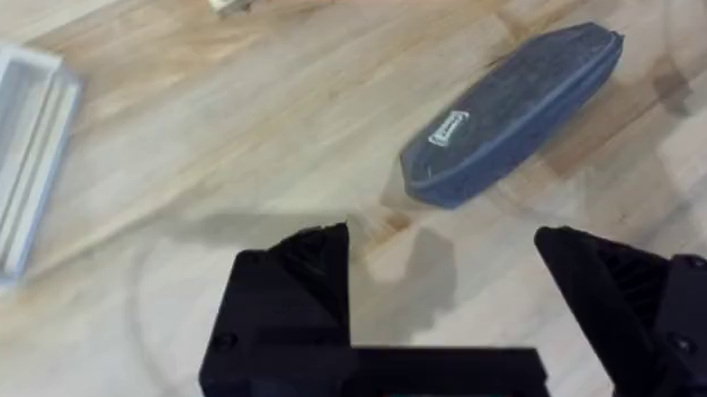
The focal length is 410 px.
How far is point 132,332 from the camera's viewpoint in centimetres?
33.7

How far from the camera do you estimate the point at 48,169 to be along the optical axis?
0.331m

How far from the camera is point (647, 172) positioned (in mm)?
442

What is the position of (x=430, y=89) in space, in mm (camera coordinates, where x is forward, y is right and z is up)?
(411, 77, 109)

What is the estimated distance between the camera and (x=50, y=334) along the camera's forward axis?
32.7 centimetres

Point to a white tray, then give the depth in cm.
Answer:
(26, 155), 32.5 cm

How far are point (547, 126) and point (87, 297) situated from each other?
407mm

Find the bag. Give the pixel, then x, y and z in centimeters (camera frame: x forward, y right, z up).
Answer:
(517, 110), at (32.4, 12.9, 6.9)

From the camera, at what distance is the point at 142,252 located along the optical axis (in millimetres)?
346

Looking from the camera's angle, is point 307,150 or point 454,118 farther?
point 307,150

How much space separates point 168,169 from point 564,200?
1.260 ft

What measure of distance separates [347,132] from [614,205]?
0.289 metres

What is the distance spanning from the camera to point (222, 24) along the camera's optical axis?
15.11 inches

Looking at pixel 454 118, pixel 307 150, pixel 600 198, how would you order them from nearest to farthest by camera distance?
pixel 454 118 < pixel 307 150 < pixel 600 198

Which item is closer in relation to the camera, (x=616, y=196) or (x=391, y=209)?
(x=391, y=209)

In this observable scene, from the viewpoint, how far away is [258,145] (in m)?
0.375

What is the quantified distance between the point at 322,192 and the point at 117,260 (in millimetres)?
182

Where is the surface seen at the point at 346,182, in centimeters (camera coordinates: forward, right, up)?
(38.4, -0.7, 1.5)

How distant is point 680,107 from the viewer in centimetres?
46.2
